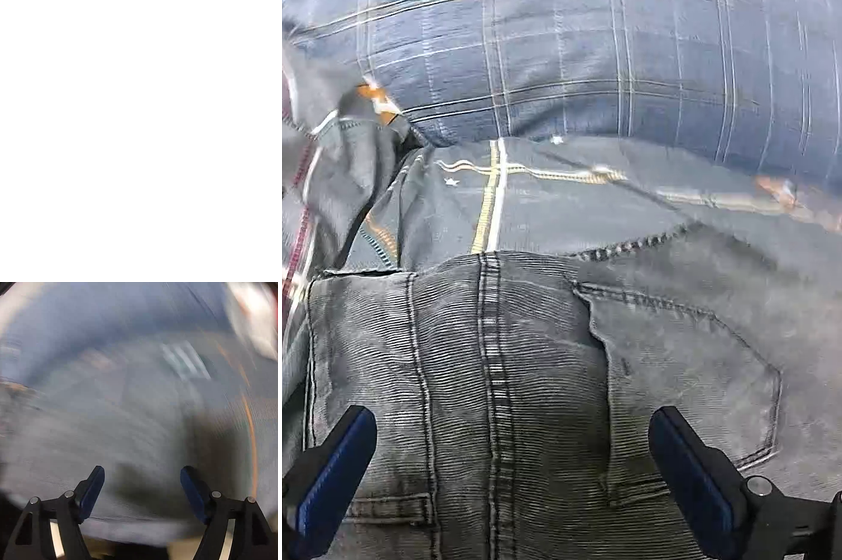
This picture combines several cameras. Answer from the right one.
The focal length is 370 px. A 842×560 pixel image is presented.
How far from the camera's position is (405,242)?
25.3 cm

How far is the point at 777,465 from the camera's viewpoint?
15.0cm

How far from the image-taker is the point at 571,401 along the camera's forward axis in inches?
6.08

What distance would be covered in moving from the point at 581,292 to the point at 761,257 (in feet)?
0.527

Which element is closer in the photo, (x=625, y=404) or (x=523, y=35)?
(x=625, y=404)

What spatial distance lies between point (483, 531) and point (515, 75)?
0.422 metres

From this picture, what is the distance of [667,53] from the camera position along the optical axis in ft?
1.240

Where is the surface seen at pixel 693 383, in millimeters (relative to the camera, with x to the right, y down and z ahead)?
(69, 52, 177)

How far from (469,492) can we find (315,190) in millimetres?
242

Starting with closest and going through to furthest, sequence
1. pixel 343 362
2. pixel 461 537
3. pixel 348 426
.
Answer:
pixel 348 426 < pixel 461 537 < pixel 343 362

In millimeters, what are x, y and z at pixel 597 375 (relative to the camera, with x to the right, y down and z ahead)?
(17, 44, 165)

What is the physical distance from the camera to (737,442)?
158 mm

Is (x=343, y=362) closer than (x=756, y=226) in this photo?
Yes

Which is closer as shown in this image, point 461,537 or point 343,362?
point 461,537

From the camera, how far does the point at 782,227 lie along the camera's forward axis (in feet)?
1.138

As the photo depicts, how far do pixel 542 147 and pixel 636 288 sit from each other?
23.9 cm

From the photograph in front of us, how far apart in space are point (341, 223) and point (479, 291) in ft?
0.514

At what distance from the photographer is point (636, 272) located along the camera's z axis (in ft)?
0.774

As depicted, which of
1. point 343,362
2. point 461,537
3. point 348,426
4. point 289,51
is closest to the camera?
point 348,426

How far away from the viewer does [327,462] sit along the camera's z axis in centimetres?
6.7

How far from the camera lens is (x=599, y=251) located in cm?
26.4

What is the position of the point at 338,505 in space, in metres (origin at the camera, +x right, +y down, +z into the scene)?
(-0.053, 0.055, 0.065)

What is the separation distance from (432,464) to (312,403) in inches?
3.05
